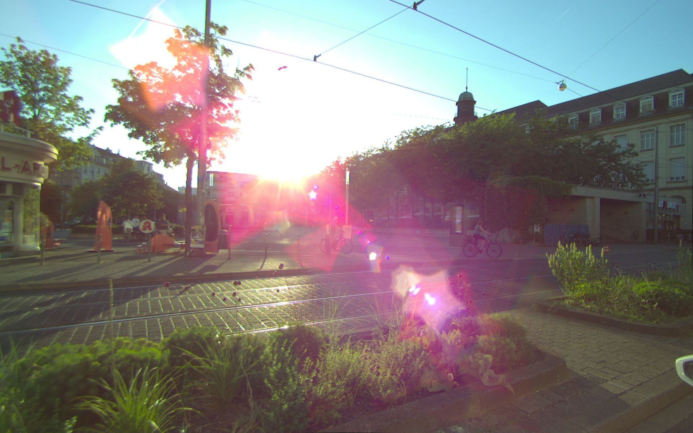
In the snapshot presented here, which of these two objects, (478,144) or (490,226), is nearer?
(490,226)

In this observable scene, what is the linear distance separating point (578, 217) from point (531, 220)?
27.3 ft

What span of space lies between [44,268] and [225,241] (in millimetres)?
5476

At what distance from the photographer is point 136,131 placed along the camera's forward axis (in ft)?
49.5

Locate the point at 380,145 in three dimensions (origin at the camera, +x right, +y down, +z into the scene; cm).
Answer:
(431, -951, 4807)

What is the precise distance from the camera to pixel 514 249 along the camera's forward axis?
69.8 feet

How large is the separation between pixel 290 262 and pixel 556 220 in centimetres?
2970

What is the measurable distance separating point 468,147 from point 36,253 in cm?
3097

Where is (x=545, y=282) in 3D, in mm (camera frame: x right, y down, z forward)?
(4997, 1552, 9027)

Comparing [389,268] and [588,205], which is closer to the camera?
[389,268]

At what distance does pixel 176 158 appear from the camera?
55.0ft

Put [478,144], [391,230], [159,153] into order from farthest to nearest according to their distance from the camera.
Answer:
1. [391,230]
2. [478,144]
3. [159,153]

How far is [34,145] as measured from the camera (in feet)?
40.2

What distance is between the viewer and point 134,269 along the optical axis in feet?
33.8

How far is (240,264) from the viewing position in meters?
12.0

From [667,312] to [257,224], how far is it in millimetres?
44611

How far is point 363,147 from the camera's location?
5622 centimetres

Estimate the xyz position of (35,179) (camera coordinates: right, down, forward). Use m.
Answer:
(-11.44, -1.37, 12.94)

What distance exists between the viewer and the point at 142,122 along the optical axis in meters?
13.6

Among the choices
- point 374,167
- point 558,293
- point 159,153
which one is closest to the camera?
point 558,293

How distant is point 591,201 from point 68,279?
120 ft

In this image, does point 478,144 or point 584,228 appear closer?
point 584,228

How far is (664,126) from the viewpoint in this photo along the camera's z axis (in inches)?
1993
